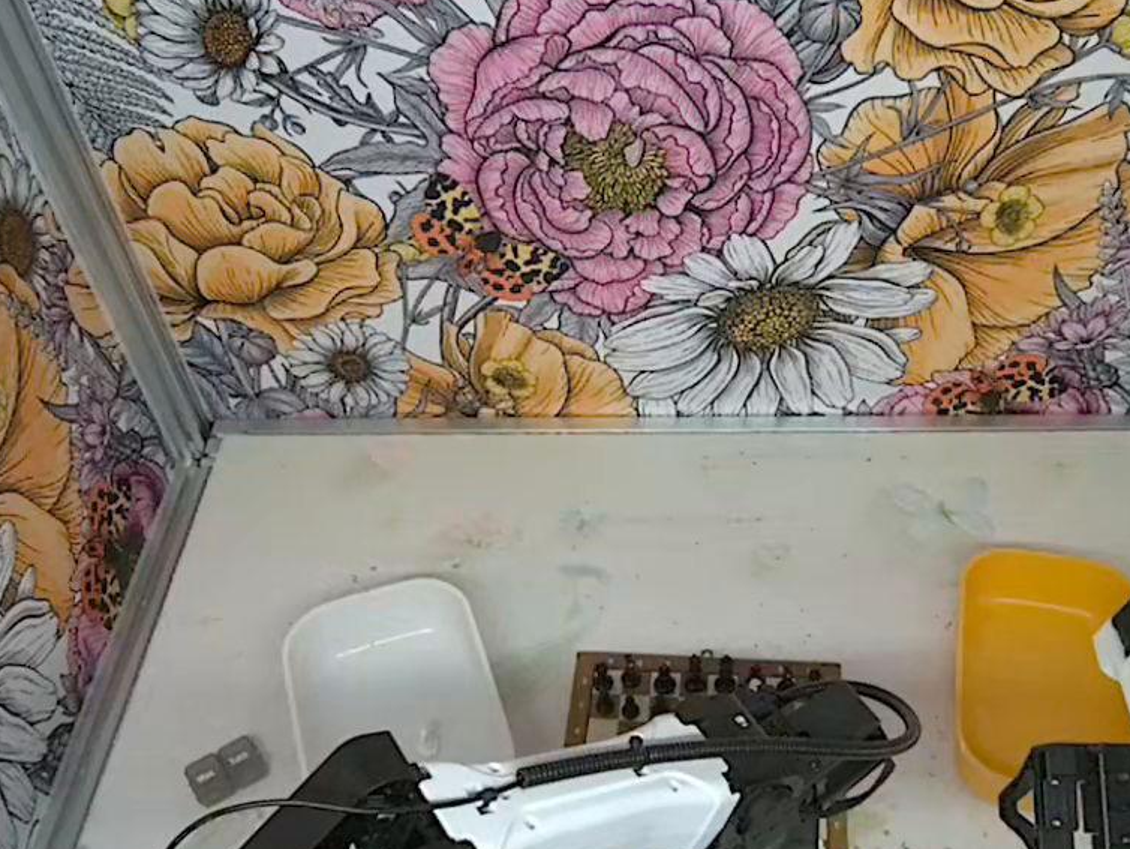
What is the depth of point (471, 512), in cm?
117.4
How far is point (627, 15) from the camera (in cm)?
95.1
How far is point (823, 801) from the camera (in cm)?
71.5
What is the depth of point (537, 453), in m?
1.247
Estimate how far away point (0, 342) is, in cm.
95.0
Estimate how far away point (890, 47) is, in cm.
97.3
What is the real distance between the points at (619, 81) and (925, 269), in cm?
35.7
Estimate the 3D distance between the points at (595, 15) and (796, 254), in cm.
29.7
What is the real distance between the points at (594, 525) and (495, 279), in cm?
26.7
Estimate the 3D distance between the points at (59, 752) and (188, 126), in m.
0.575
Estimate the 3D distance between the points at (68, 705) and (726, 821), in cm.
73.4
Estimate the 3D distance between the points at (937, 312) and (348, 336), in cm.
61.9
